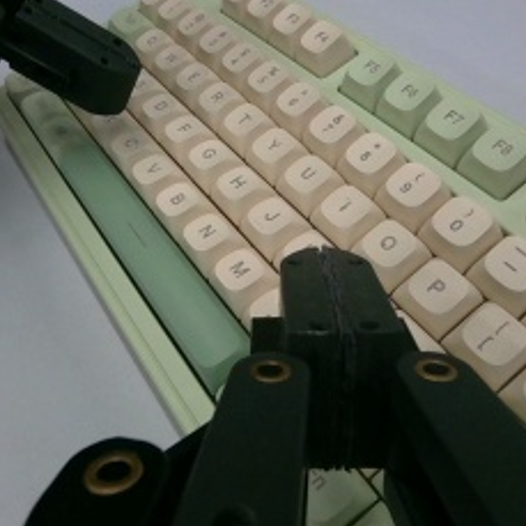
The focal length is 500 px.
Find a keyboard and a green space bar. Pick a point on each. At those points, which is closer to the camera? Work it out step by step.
Keyboard: pixel (290, 143), depth ≈ 17.3 cm
Green space bar: pixel (207, 334), depth ≈ 14.2 cm
Comparison: 14.2 < 17.3
Answer: green space bar
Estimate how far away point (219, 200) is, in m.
0.170
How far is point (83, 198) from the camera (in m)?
0.183
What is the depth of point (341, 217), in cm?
15.3
